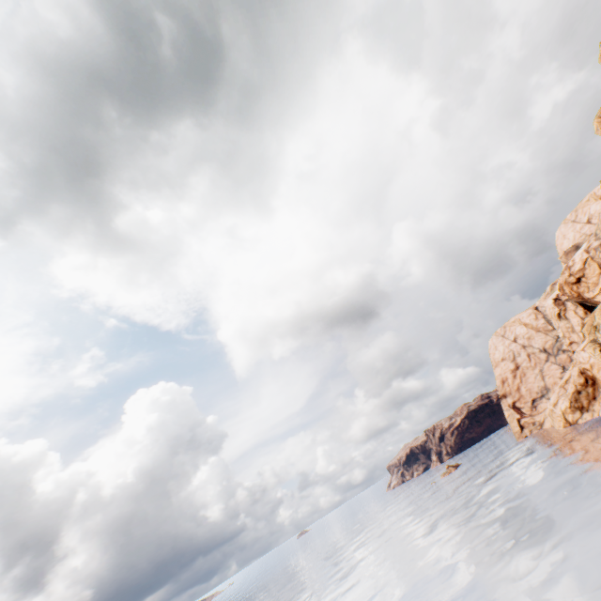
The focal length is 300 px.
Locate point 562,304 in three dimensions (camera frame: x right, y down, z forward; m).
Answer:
(63.64, 1.03, 73.12)

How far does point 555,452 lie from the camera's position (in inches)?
2053

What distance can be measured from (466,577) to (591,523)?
42.3 feet

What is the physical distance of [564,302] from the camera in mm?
72938

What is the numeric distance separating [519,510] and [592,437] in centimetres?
2160

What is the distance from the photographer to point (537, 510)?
35.1m

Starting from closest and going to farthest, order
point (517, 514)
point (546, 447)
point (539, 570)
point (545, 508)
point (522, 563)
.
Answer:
point (539, 570)
point (522, 563)
point (545, 508)
point (517, 514)
point (546, 447)

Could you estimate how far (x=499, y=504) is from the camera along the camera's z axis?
4447 centimetres

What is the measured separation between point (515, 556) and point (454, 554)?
38.3 ft

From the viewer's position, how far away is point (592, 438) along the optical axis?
156ft

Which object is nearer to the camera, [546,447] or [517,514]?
[517,514]

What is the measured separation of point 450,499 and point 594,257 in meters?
59.8

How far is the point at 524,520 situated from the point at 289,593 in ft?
222

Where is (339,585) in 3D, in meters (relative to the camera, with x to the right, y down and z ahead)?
(7.13, 52.16, 55.00)

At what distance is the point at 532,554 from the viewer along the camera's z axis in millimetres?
27250

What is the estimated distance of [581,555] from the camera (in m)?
23.3

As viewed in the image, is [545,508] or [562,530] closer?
[562,530]

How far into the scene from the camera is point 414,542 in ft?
171

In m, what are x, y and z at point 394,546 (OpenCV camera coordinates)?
(18.09, 47.06, 57.59)

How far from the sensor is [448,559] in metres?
37.3

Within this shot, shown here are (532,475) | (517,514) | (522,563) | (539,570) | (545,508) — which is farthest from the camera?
(532,475)

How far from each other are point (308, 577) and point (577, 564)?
79.1 meters

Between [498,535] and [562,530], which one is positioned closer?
[562,530]
